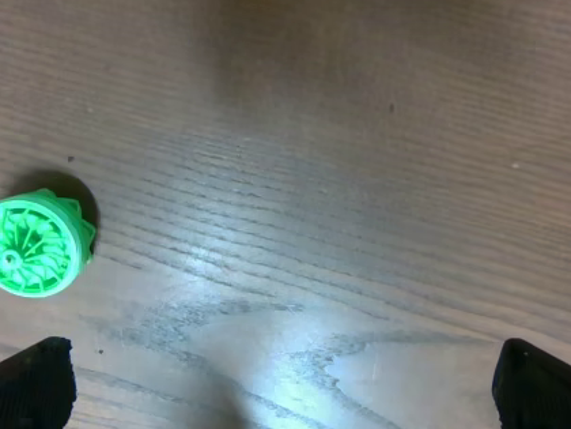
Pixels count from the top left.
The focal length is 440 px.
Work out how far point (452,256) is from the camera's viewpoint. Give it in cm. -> 24.0 cm
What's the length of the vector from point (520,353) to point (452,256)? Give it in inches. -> 6.1 in
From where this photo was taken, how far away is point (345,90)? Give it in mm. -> 217 mm
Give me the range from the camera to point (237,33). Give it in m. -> 0.209 m
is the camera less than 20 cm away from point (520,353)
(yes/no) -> Yes
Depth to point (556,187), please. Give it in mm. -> 231 mm
